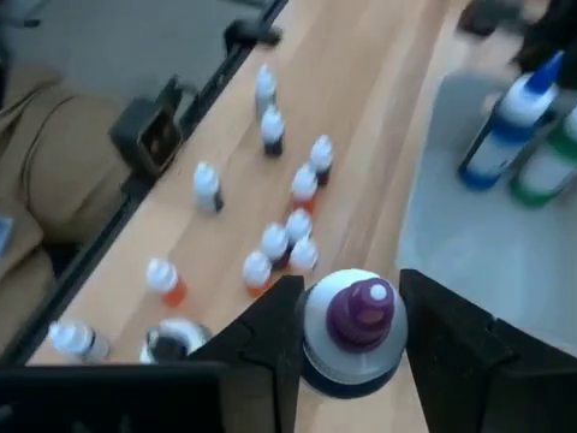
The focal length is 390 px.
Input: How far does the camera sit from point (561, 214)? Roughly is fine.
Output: Maybe 30 cm.
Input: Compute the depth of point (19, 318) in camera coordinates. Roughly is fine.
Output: It's about 52 cm away.
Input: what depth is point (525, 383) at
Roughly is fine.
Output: The camera is 5 cm from point (525, 383).
